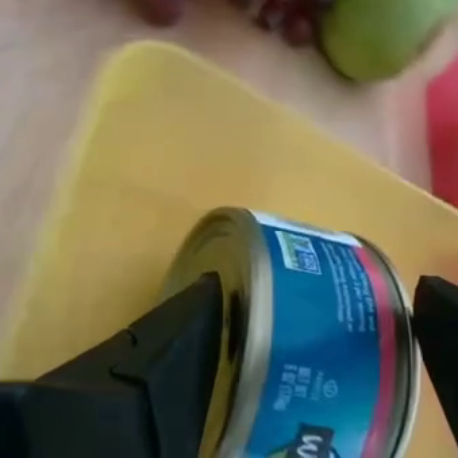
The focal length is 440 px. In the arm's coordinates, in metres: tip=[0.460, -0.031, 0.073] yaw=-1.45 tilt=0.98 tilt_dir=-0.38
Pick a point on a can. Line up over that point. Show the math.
Can: pixel (315, 396)
Where the gripper would land: (316, 290)
Gap right in the picture ≈ -0.008 m
Gap up in the picture ≈ -0.025 m
Picture right, in the arm's axes = (cos(yaw), sin(yaw)) = (cos(-1.45), sin(-1.45)) = (0.121, -0.993)
Picture up, in the arm's axes = (-sin(yaw), cos(yaw)) = (0.993, 0.121)
Move = gap right · picture right + gap up · picture up = -0.008 · (0.121, -0.993) + (-0.025) · (0.993, 0.121) = (-0.026, 0.005) m
Goal = tip + move = (0.460, -0.031) + (-0.026, 0.005) = (0.434, -0.026) m
Length of the move = √((-0.026)² + 0.005²) = 0.026 m
Lined up to begin with (within 0.02 m)? 0.026 ≥ 0.02, so no
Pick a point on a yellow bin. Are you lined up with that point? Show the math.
Yellow bin: pixel (188, 147)
Where the gripper would land: (316, 290)
Gap right in the picture ≈ -0.013 m
Gap up in the picture ≈ 0.073 m
Picture right, in the arm's axes = (cos(yaw), sin(yaw)) = (cos(-1.45), sin(-1.45)) = (0.121, -0.993)
Picture up, in the arm's axes = (-sin(yaw), cos(yaw)) = (0.993, 0.121)
Move = gap right · picture right + gap up · picture up = -0.013 · (0.121, -0.993) + 0.073 · (0.993, 0.121) = (0.071, 0.022) m
Goal = tip + move = (0.460, -0.031) + (0.071, 0.022) = (0.531, -0.009) m
Length of the move = √(0.071² + 0.022²) = 0.074 m
Lined up (within 0.02 m)? 0.074 ≥ 0.02, so no
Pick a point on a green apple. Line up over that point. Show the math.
Green apple: pixel (393, 7)
Where the gripper would land: (316, 290)
Gap right in the picture ≈ 0.071 m
Gap up in the picture ≈ 0.168 m
Picture right, in the arm's axes = (cos(yaw), sin(yaw)) = (cos(-1.45), sin(-1.45)) = (0.121, -0.993)
Picture up, in the arm's axes = (-sin(yaw), cos(yaw)) = (0.993, 0.121)
Move = gap right · picture right + gap up · picture up = 0.071 · (0.121, -0.993) + 0.168 · (0.993, 0.121) = (0.175, -0.050) m
Goal = tip + move = (0.460, -0.031) + (0.175, -0.050) = (0.635, -0.081) m
Length of the move = √(0.175² + (-0.050)²) = 0.182 m
Lined up to begin with (within 0.02 m)? 0.182 ≥ 0.02, so no
